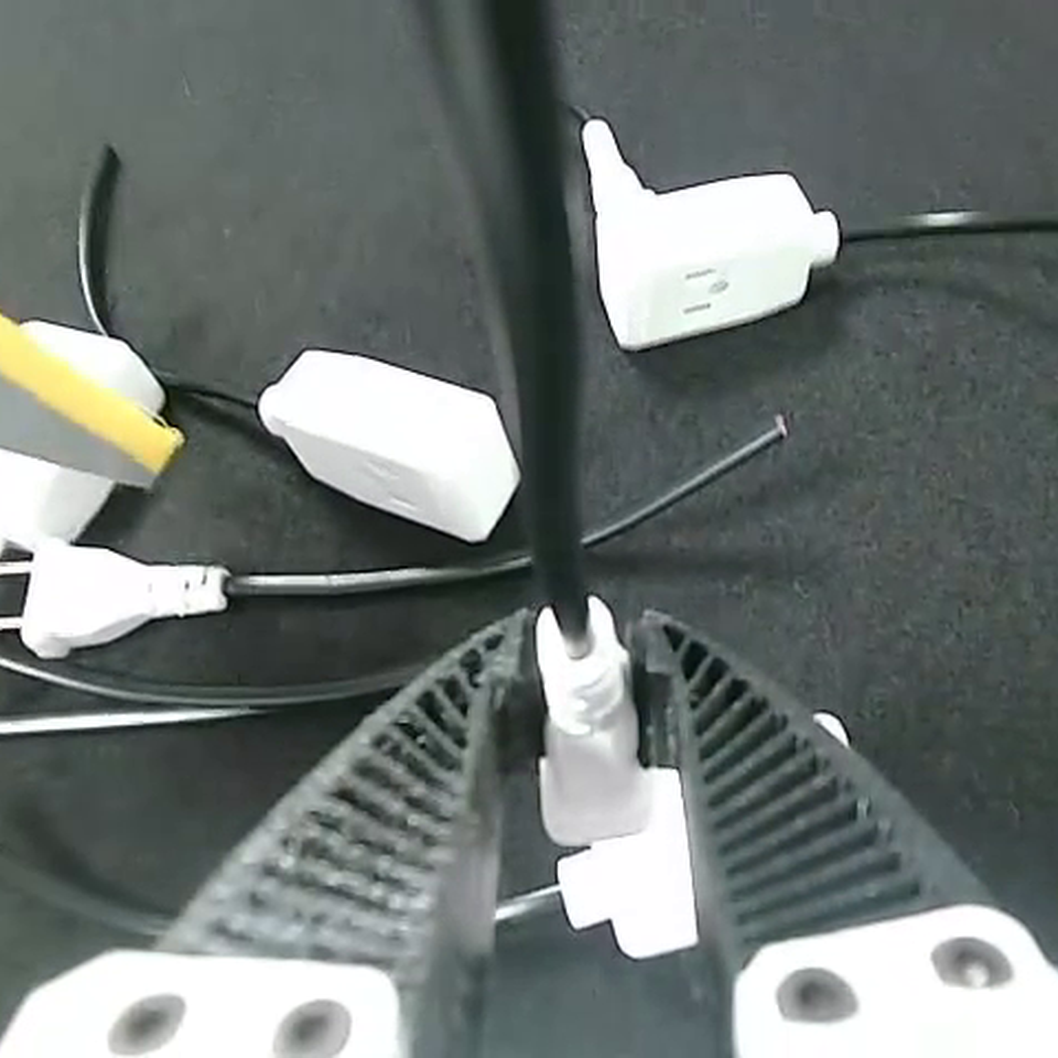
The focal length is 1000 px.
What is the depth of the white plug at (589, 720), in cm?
12.2
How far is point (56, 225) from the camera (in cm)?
27.3
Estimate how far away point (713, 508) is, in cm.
22.0
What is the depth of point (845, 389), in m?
0.232
